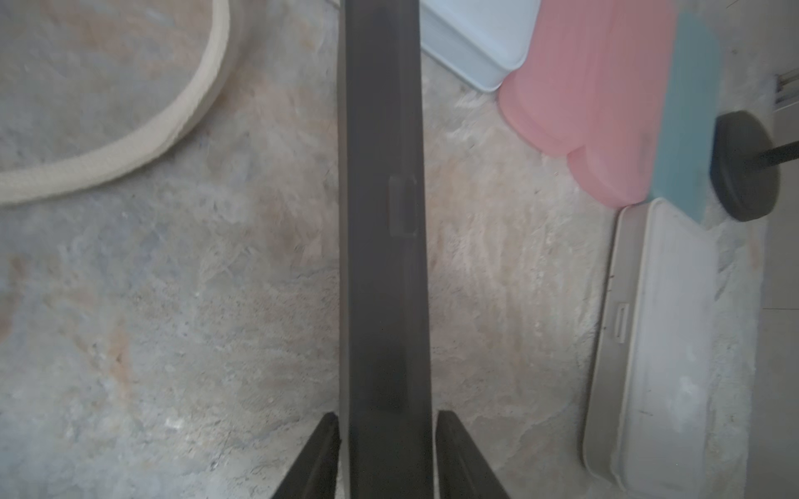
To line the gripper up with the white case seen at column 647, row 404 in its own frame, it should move 17.6 centimeters right and 7.8 centimeters down.
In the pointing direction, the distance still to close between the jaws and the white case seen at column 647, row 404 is 6.9 centimeters.
